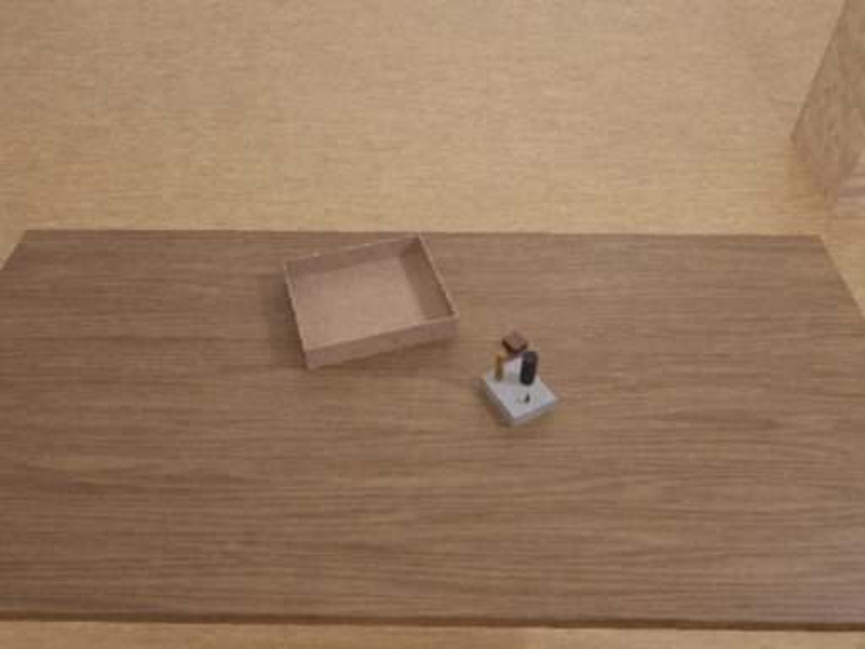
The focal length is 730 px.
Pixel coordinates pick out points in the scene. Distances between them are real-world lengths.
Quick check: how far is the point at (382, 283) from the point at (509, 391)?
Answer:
31.7 cm
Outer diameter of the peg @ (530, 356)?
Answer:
2.3 cm
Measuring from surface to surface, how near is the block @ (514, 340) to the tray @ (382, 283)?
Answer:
7.2 cm
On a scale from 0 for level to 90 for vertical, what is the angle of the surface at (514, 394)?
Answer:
0°
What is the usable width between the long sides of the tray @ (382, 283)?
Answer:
20.5 cm
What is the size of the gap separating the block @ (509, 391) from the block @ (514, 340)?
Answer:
2.1 cm
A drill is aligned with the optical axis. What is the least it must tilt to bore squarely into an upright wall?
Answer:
46°
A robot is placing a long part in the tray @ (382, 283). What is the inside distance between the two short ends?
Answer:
23.5 cm
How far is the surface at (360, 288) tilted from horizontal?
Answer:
0°
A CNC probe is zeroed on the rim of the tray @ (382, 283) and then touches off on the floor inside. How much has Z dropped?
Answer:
4.0 cm
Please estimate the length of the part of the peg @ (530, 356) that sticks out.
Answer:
5.2 cm
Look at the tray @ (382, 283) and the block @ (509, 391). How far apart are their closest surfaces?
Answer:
10.2 cm
